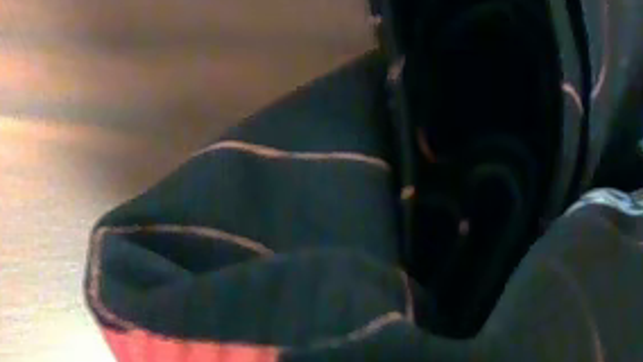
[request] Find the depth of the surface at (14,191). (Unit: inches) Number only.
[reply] 7.4
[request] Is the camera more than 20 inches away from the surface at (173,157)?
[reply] no
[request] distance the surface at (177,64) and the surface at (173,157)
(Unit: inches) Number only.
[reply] 0.9
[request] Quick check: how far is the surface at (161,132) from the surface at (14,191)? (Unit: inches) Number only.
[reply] 1.5
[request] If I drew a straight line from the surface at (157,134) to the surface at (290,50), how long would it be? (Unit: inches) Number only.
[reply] 1.6
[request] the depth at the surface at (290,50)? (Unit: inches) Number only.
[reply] 7.7
